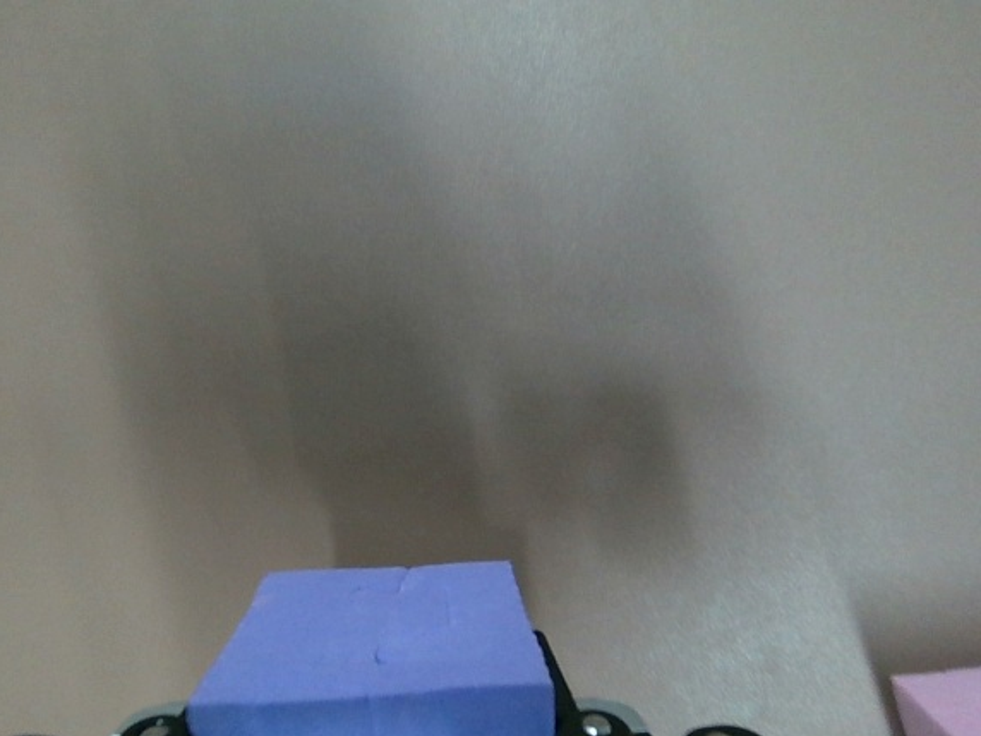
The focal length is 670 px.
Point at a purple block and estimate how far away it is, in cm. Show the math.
Location: (373, 695)
Opposite edges: (196, 693), (553, 693)
Size in pixels = 553 − 196 = 357 px
Physical size ≈ 6.3 cm
Distance from the camera = focal length × physical size ÷ size in pixels = 670 × 6.3 ÷ 357 = 11.8 cm
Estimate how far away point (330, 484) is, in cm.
24.0
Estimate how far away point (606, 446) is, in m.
0.213
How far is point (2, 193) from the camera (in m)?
0.286
